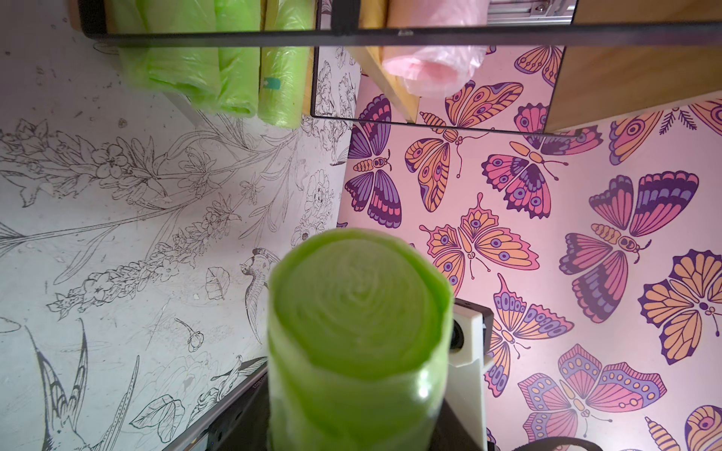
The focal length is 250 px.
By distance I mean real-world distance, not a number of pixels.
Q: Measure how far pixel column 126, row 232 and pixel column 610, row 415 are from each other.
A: 86.9 centimetres
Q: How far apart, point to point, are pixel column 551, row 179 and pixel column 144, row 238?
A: 71.6 centimetres
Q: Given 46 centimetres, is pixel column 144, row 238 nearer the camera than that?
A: Yep
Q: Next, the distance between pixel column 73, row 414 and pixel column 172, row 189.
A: 16.7 centimetres
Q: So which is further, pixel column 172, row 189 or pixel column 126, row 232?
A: Pixel column 172, row 189
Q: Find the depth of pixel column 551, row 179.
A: 55.8 centimetres
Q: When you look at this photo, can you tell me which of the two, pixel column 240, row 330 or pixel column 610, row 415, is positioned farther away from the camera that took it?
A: Pixel column 610, row 415
